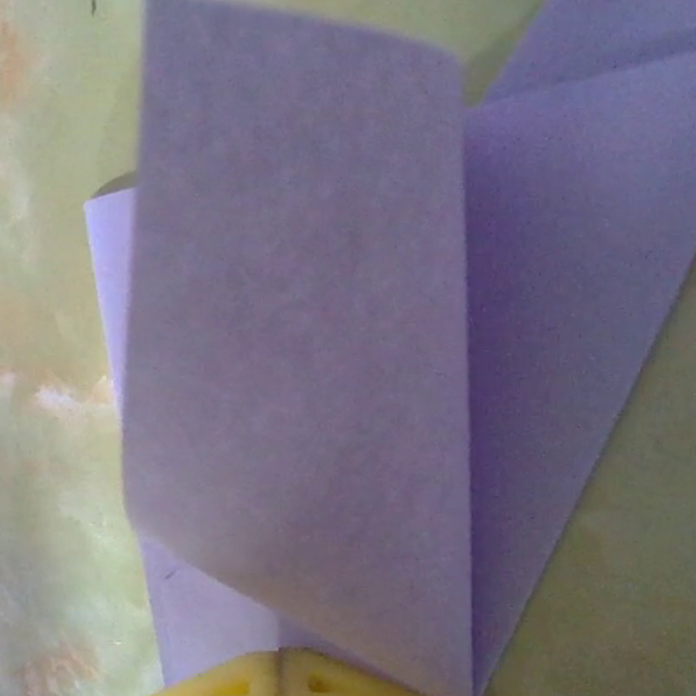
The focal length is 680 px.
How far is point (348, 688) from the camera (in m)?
0.078
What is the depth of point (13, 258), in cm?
12.3
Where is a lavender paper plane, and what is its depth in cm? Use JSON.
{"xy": [294, 385], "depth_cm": 6.4}
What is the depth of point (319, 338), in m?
0.062
